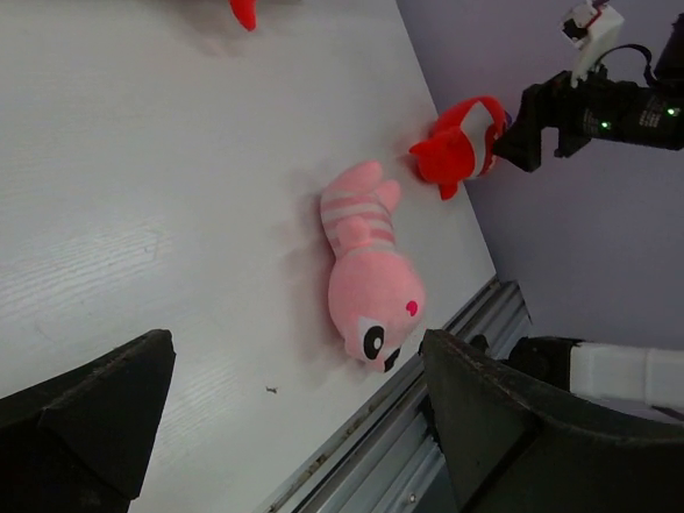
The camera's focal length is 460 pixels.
Turn the picture upside down. Is the pink toy at (x=377, y=293) now to the left or right of the red toy at (x=246, y=18)?
left
Rejecting the object shown lower in the frame, which of the pink toy at (x=377, y=293) or the red toy at (x=246, y=18) would be chosen?
the red toy
For the pink toy at (x=377, y=293) to have a larger x coordinate than the red toy at (x=246, y=18), which way must the x-axis increase across the image: right or left?
right
